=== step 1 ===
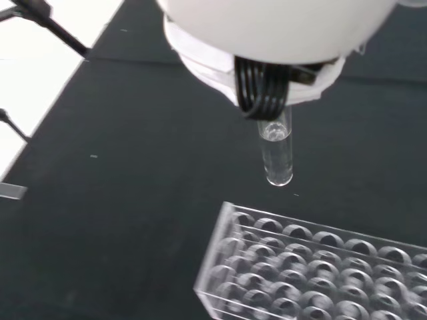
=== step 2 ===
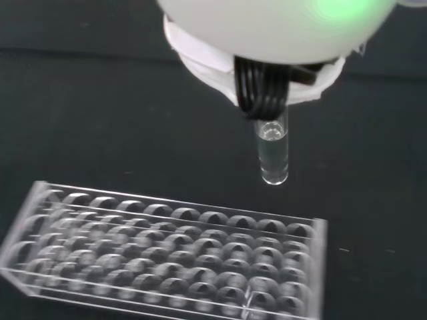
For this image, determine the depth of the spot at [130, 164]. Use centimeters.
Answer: 45.7 cm
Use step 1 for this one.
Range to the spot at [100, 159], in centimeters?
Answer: 50.0 cm
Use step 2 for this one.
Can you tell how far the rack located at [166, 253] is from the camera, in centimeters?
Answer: 39.3 cm
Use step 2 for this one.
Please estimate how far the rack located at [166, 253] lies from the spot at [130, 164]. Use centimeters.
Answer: 11.7 cm
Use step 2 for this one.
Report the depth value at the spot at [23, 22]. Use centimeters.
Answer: 60.4 cm
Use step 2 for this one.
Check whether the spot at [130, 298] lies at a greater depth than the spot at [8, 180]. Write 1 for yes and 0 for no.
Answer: 0
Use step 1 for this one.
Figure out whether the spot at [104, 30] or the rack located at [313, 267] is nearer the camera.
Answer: the rack located at [313, 267]
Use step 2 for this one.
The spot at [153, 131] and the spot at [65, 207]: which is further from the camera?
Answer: the spot at [153, 131]
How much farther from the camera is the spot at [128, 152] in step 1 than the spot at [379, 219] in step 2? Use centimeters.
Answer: 8.5 cm
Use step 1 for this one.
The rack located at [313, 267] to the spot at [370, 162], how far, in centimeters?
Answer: 13.6 cm
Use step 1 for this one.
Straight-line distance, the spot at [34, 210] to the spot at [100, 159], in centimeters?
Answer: 9.3 cm
